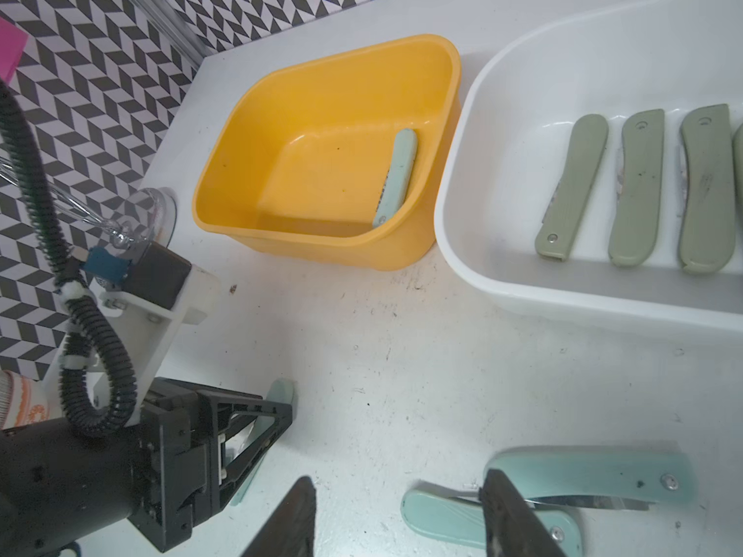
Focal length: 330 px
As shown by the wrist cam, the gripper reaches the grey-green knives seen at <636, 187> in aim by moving up.
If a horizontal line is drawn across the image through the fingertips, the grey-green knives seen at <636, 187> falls above it.
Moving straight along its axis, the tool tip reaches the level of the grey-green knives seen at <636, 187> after 0.15 m.
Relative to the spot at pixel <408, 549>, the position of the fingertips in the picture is higher.
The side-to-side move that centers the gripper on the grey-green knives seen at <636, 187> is 0.16 m right.
